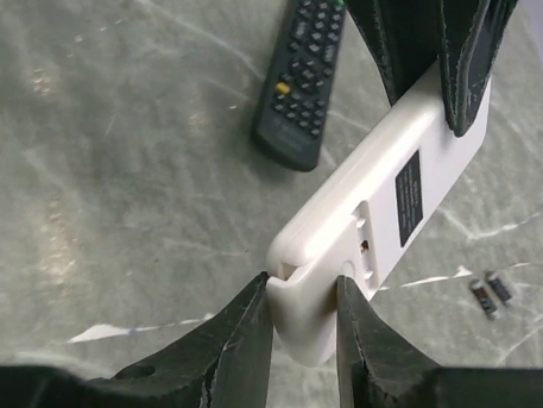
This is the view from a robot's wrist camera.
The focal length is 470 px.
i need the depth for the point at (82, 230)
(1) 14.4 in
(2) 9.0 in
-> 2
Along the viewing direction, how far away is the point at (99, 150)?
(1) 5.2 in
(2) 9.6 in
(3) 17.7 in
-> 2
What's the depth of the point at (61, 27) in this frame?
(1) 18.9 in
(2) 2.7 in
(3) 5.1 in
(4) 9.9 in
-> 4
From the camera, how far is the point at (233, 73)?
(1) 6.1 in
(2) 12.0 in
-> 2
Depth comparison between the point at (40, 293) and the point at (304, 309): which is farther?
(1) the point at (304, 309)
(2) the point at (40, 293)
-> 2
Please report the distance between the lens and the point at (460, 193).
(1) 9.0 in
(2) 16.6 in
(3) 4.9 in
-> 2
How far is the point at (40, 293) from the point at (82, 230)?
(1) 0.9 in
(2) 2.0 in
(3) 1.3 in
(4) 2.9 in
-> 3
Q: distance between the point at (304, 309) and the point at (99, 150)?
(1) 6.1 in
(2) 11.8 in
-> 1
